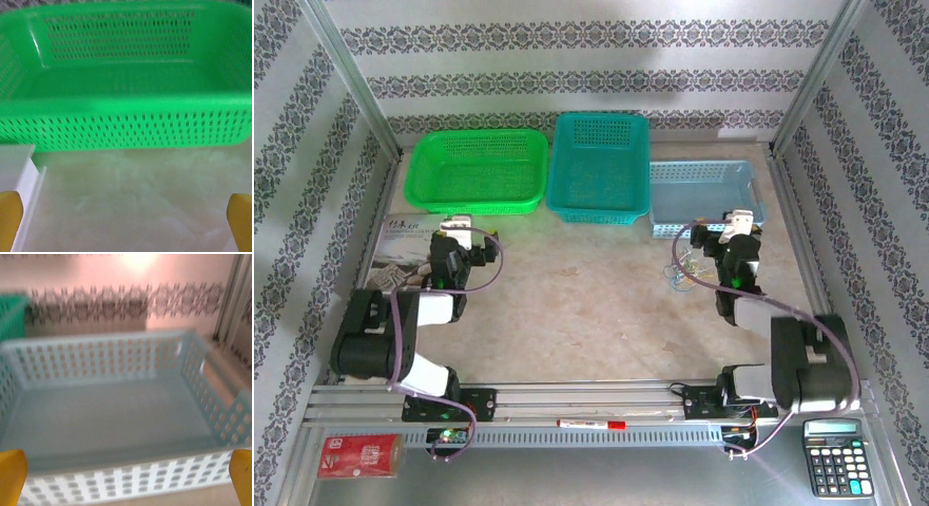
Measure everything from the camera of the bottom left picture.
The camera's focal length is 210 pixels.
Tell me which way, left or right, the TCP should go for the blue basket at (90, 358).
Left

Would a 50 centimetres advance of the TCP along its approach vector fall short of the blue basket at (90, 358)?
No

